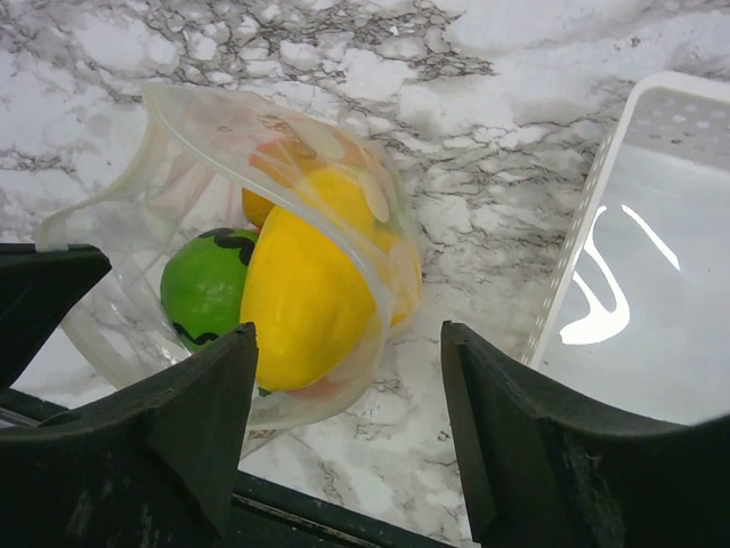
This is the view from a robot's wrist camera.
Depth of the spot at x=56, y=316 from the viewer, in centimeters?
21.1
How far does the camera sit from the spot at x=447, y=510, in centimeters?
36.0
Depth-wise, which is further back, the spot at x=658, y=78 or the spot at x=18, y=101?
spot at x=18, y=101
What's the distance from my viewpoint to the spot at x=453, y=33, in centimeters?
36.0
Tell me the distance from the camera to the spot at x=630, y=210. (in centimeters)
33.2
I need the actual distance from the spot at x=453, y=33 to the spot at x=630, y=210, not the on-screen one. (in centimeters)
19.7
